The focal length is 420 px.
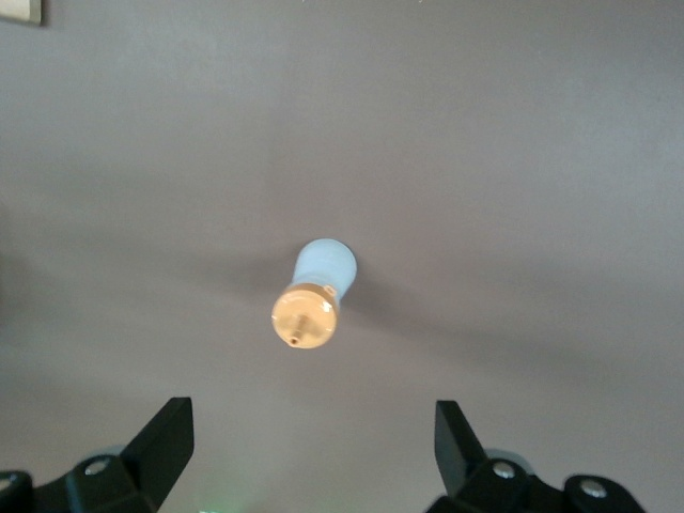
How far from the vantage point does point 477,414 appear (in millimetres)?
531

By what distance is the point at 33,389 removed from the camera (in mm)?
579

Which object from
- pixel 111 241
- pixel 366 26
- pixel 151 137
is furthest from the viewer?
pixel 111 241

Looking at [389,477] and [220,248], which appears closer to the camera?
[220,248]

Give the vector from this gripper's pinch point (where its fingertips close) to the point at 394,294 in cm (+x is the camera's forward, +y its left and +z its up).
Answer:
(33.3, -7.1, 1.6)

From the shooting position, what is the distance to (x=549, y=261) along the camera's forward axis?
471mm

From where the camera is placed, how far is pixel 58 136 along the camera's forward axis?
47.9cm

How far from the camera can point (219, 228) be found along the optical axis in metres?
0.49

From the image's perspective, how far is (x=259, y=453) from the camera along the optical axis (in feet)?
1.89

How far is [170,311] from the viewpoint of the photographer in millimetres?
528

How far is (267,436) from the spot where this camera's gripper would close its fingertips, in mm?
455

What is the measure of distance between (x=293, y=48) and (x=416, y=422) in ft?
1.56

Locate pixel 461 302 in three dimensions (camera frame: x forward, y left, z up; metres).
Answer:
(0.493, -0.139, -0.053)

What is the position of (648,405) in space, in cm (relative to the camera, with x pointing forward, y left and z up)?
(50.9, -37.7, -18.3)

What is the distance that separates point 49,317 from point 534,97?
65.1 centimetres

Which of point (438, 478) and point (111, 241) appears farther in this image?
point (438, 478)

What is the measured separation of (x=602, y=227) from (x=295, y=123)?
35.9cm

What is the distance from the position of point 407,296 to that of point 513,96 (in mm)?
246

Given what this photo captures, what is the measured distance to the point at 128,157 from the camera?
0.48 m

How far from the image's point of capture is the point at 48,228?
0.51 meters

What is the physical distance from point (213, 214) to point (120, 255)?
0.447 ft

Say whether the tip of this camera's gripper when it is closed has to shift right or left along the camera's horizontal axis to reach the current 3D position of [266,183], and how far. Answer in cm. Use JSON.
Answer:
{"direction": "left", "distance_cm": 7.8}

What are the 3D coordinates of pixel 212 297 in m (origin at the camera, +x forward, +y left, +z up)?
(0.518, 0.166, -0.049)

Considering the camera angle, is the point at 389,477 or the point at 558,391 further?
the point at 389,477

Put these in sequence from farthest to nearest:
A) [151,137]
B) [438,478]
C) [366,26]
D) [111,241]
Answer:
[438,478] → [111,241] → [151,137] → [366,26]

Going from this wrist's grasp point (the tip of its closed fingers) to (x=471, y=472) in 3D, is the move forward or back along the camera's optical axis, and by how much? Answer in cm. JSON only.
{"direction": "back", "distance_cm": 5.3}

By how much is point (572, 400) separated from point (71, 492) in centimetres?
55.9
